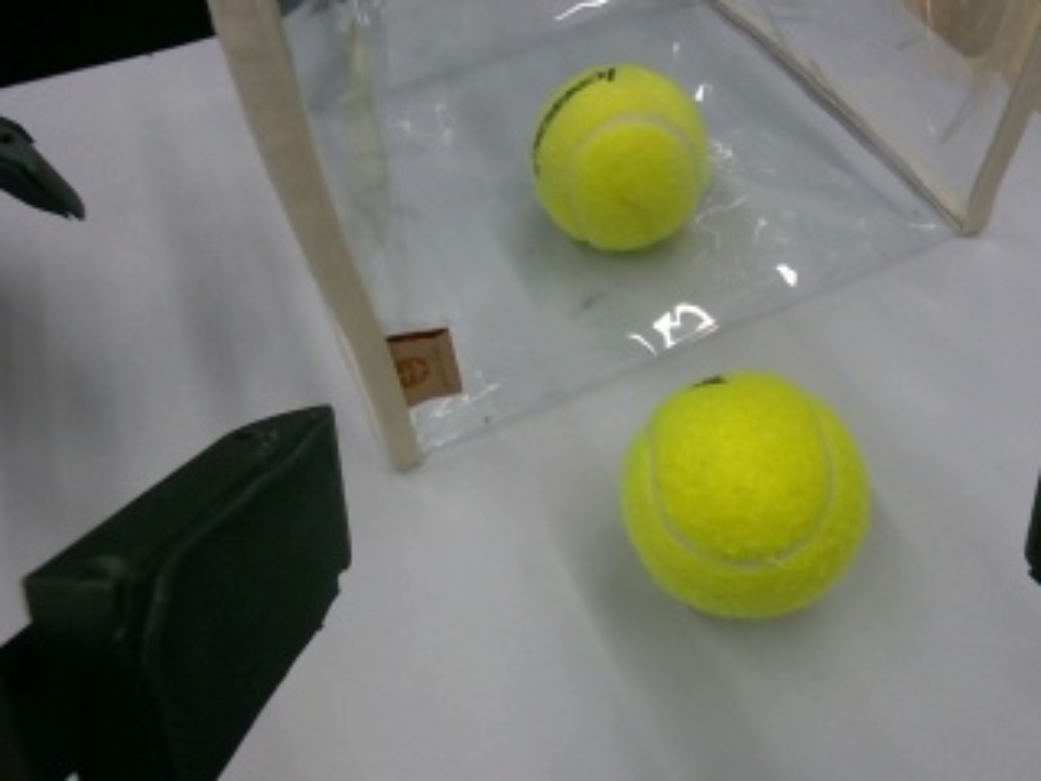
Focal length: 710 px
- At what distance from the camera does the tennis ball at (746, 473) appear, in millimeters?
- I'd say 166 millimeters.
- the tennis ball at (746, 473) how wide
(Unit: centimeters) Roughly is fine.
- The tennis ball at (746, 473): about 6 centimeters.
